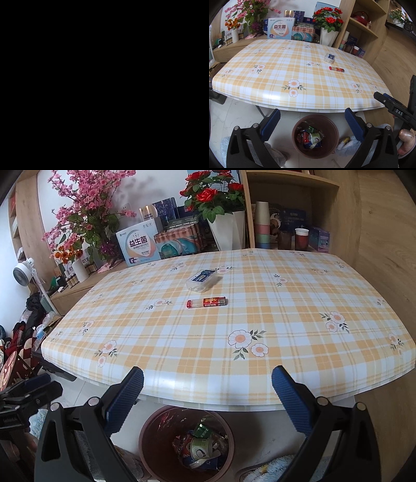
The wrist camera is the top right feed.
What's the distance to the green-white carton located at [315, 139] from the camera position? A rough figure will do.
=> Roughly 428 mm.
I'd like the distance from the camera to point [329, 85]. A rough figure will do.
=> Roughly 292 mm.
need distance the green-white carton located at [315, 139] to point [299, 131]
A rough figure will do.
=> Roughly 145 mm.
